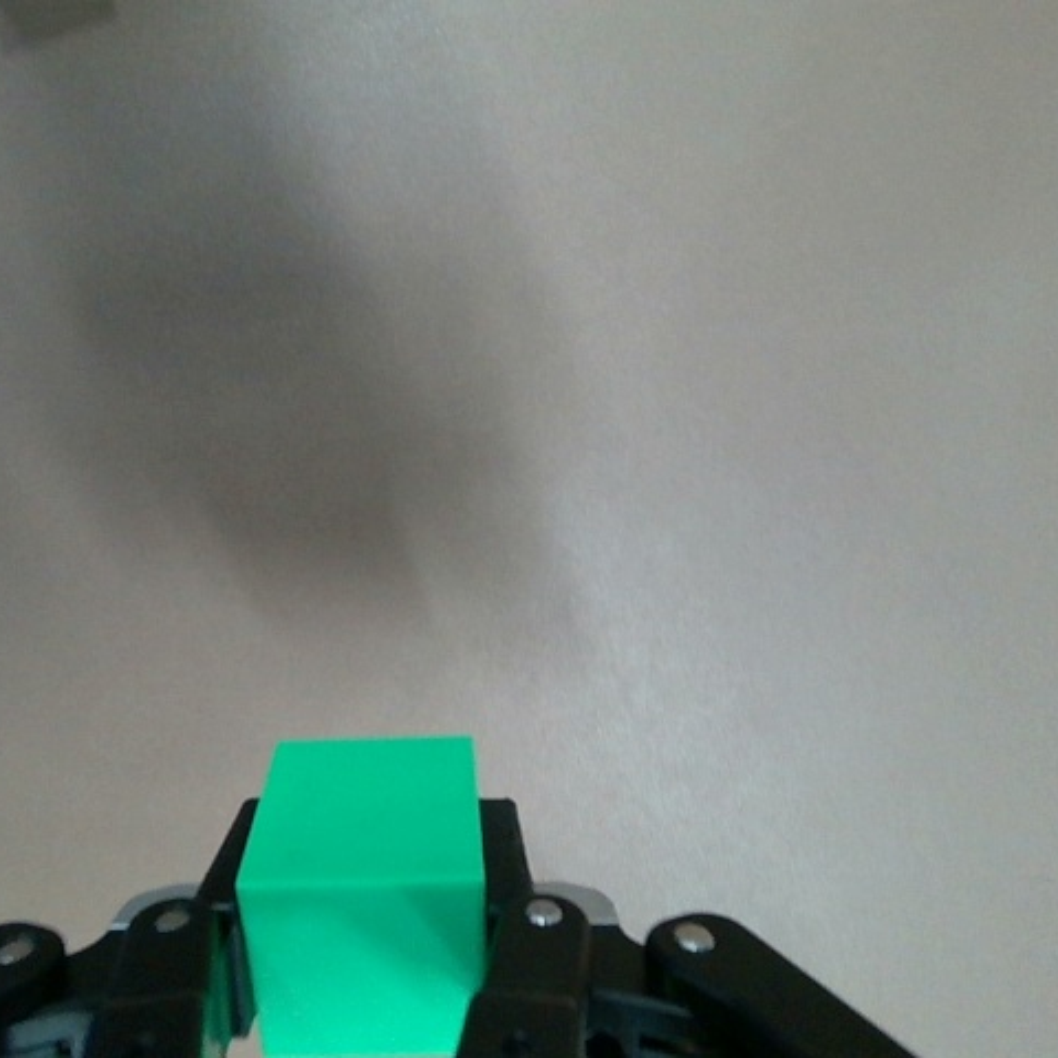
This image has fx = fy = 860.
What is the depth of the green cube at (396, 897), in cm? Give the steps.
Physical span: about 3.4 cm
Endpoints: (239, 899), (483, 896)
Span in pixels = sqrt((483 - 239)^2 + (899 - 896)^2) = 244 px
Depth = focal length * physical span / span in pixels = 860 * 3.4 / 244 = 12.0 cm
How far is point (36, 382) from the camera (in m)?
0.250
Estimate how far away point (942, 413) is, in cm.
23.5
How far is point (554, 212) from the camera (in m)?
0.236
